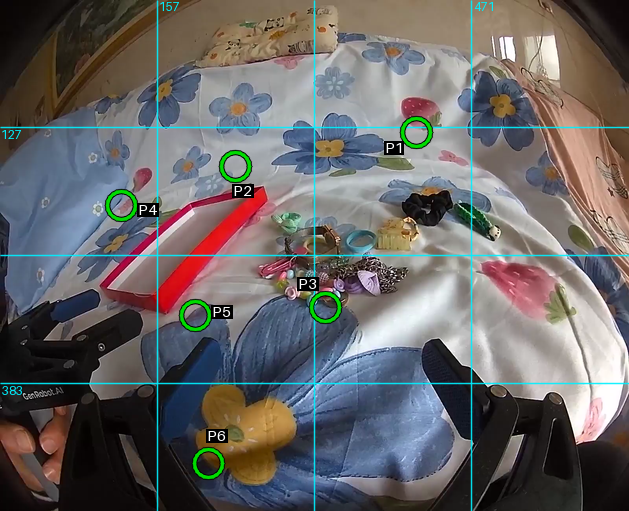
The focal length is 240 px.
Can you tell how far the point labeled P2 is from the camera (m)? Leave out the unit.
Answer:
0.591
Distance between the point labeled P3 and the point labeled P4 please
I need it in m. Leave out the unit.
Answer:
0.833
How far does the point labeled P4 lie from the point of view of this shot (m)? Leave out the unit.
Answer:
0.609
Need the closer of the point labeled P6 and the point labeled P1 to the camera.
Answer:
point labeled P6
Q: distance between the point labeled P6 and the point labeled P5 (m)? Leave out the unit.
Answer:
0.143
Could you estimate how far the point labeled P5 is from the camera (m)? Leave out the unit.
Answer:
0.218
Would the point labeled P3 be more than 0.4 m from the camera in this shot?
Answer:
no
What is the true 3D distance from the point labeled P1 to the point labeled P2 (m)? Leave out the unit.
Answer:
0.499
